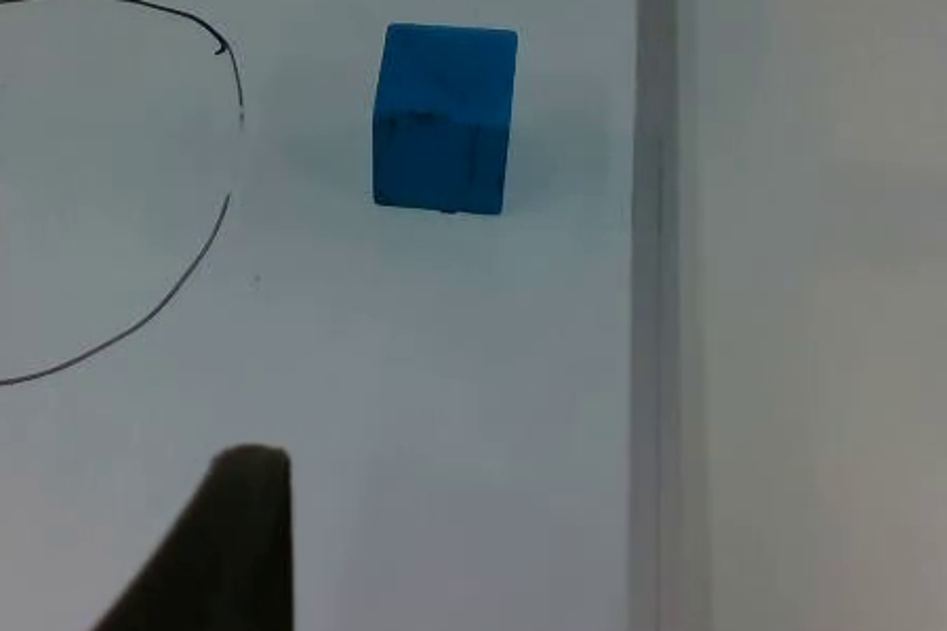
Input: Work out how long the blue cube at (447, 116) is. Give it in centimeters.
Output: Approx. 6.9 centimetres
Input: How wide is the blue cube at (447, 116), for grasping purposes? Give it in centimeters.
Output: Approx. 4.7 centimetres
